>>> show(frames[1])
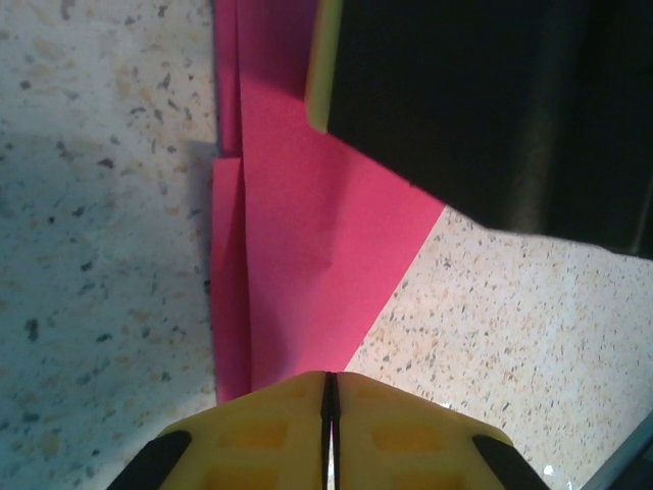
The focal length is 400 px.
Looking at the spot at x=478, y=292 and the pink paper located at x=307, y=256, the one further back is the spot at x=478, y=292.
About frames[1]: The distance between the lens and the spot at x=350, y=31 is 6.3cm.
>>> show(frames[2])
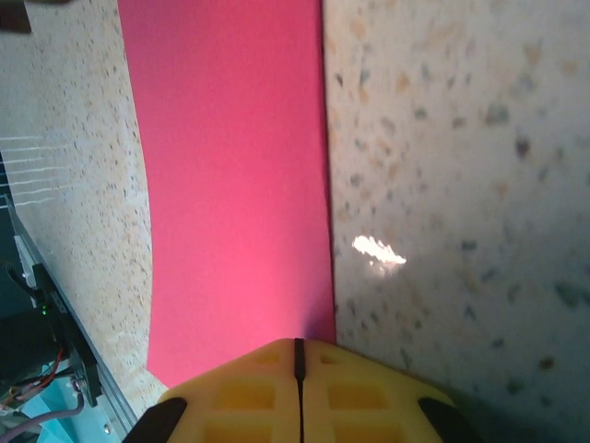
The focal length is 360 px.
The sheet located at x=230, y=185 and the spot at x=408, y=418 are 7.0cm apart.
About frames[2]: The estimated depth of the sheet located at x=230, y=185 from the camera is 10.0cm.
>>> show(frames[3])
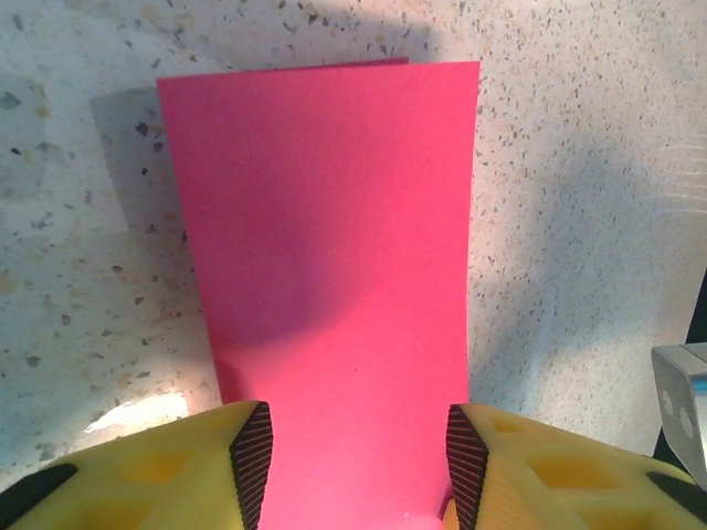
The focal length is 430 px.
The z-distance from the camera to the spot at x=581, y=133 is 22.6cm.
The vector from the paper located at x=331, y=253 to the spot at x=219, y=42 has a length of 5.8cm.
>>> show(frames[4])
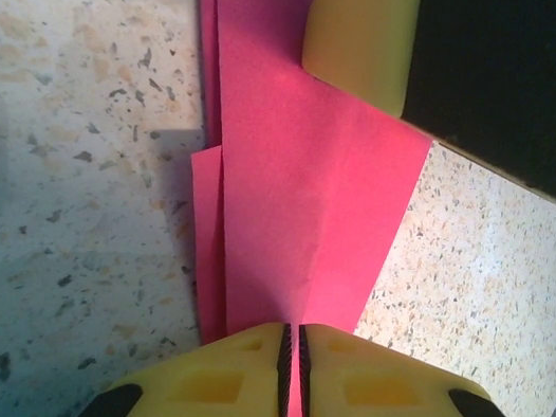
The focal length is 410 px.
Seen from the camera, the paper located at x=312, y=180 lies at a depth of 10.4cm.
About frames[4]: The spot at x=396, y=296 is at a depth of 14.1cm.
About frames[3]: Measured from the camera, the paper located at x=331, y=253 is 12.0cm away.
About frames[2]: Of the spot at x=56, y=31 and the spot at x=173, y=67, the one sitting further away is the spot at x=56, y=31.
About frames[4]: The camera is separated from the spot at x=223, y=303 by 9.3cm.
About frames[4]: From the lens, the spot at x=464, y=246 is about 17.2cm away.
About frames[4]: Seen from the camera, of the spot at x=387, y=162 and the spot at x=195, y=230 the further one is the spot at x=387, y=162.
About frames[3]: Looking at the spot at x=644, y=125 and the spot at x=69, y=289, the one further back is the spot at x=644, y=125.
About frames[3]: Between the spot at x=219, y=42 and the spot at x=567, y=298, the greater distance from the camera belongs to the spot at x=567, y=298.
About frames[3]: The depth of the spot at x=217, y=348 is 10.5cm.
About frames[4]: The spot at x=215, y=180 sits 8.7cm from the camera.
